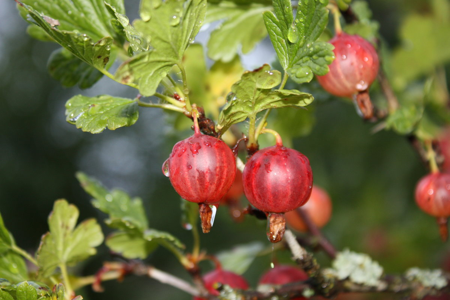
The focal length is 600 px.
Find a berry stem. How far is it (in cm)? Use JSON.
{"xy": [431, 157], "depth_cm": 25.4}
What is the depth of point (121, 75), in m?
0.167
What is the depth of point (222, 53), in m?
0.254
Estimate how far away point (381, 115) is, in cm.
25.4
